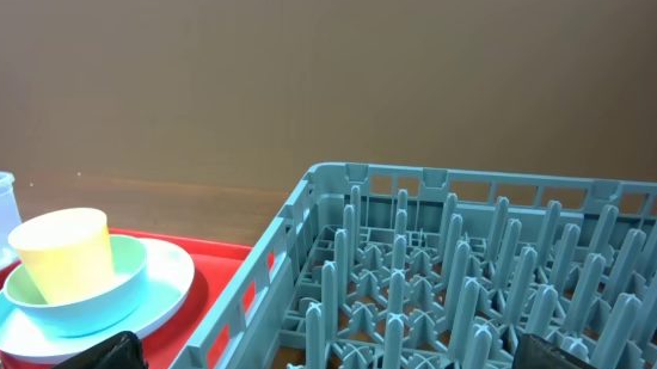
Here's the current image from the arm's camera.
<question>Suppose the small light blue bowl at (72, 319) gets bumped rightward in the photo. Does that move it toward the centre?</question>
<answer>Yes</answer>
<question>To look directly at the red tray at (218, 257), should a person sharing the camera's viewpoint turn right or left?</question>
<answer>Left</answer>
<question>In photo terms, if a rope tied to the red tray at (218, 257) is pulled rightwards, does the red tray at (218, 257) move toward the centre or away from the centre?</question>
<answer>Toward the centre</answer>
